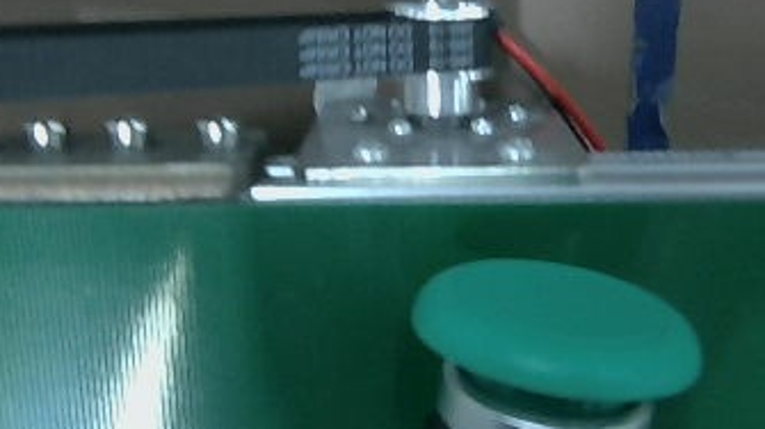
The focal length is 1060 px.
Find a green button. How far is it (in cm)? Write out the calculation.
Pixel: (549, 329)
Opposite edges: (414, 304), (699, 356)
Span in the image = √((699 - 414)² + (356 - 304)²) = 290 px
Physical span ≈ 4.1 cm
Depth = focal length × physical span / span in the image = 1060 × 4.1 / 290 = 15.0 cm
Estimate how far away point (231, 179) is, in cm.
17.0
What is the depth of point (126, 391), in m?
0.179
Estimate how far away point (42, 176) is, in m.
0.170
